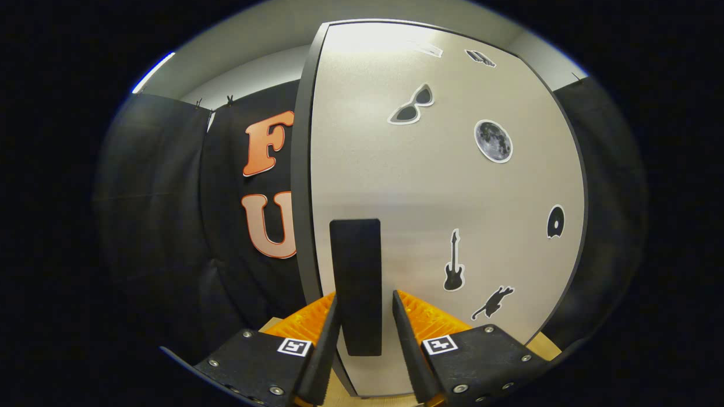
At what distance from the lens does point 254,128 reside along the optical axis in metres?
0.700

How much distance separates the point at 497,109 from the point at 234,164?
3.008ft

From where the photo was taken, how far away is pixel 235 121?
2.342 feet

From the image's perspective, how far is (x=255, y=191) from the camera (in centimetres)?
69.9

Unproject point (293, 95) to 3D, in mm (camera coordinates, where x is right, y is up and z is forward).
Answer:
(-309, 563, 692)

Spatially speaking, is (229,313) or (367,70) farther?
(229,313)

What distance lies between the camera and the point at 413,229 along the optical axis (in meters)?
0.146

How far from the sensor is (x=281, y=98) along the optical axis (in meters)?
0.697

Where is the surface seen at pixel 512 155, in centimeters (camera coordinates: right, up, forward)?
(14.1, 5.5, 13.3)

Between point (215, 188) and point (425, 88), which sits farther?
point (215, 188)

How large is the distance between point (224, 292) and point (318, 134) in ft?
3.408

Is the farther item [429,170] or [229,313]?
[229,313]

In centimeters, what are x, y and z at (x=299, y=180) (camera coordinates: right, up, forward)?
(-5.1, 2.2, 15.0)

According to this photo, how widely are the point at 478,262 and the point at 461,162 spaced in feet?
0.336

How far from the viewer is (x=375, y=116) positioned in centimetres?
14.7

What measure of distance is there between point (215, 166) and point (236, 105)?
0.402m

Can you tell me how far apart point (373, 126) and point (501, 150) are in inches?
4.72

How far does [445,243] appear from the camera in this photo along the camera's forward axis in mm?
144

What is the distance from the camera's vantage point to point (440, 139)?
0.140m

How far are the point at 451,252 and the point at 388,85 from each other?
0.598ft

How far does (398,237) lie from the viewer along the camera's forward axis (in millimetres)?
146
